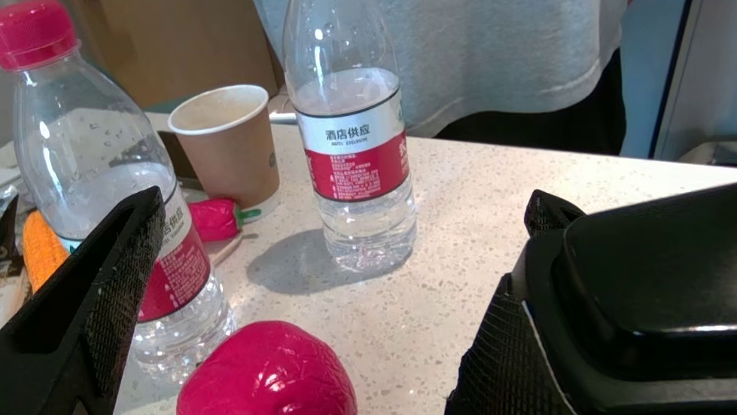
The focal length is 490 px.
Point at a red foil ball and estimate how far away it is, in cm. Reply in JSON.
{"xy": [266, 402], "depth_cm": 19.4}
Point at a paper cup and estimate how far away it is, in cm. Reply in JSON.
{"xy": [229, 144], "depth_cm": 35.9}
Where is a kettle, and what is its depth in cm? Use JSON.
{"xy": [674, 290], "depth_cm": 7.0}
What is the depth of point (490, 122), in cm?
52.6
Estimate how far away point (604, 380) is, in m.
0.069
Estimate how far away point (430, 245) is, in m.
0.343
